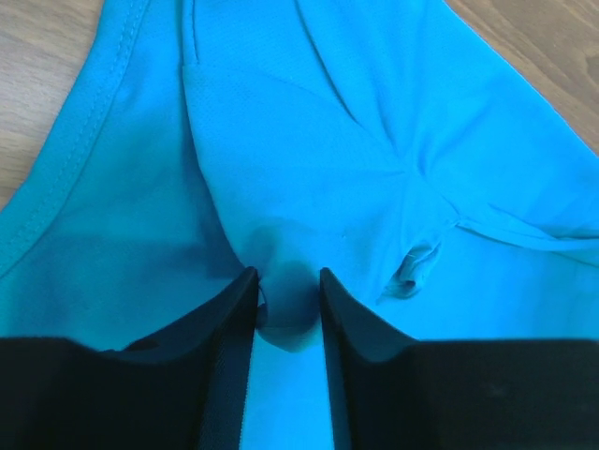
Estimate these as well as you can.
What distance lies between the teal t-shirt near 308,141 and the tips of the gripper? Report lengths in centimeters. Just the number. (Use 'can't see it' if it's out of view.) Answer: 6.7
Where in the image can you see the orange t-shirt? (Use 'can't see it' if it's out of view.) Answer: can't see it
